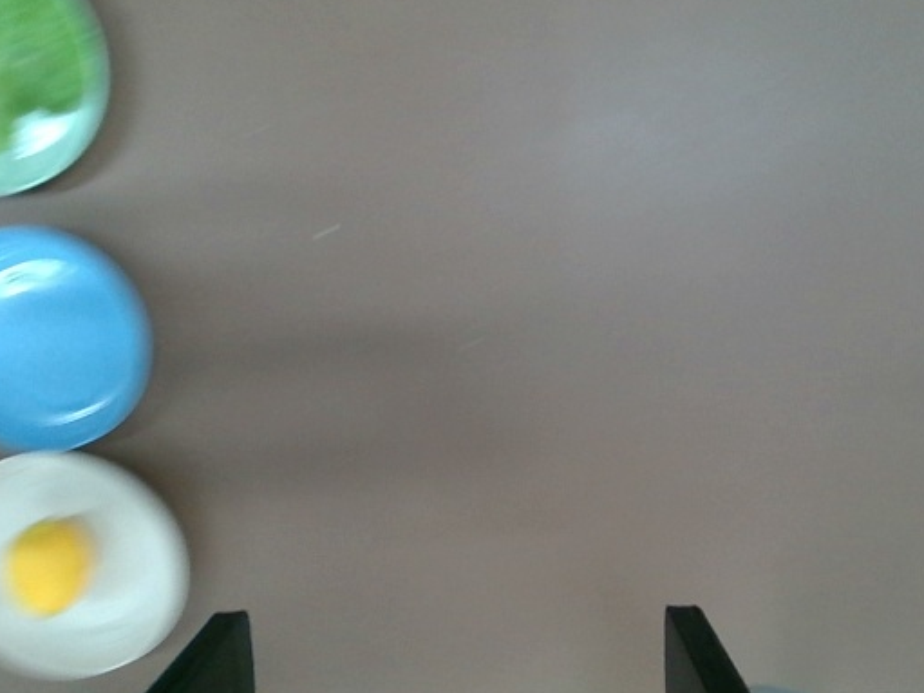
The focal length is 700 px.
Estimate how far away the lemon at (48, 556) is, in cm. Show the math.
True span ≈ 8.6 cm
Edge pixels: (48, 520), (48, 616)
Span in the image = 616 - 520 = 96 px
Distance from the camera = focal length · true span / span in the image = 700 · 8.6 / 96 = 62.7 cm
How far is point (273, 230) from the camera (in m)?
0.613
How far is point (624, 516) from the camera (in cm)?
66.6
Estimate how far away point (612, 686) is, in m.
0.707
